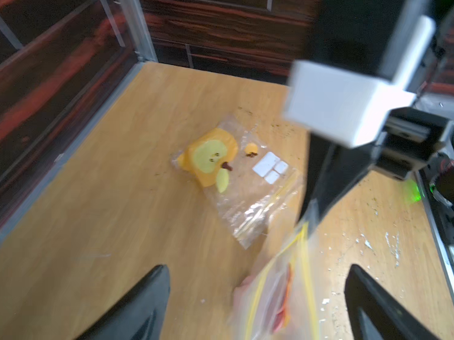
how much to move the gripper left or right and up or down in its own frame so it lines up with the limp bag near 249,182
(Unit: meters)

Left by 0.007 meters and down by 0.128 meters.

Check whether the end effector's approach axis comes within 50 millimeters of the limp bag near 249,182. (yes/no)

No.

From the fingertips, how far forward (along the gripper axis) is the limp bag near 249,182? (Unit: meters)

Around 0.273 meters.

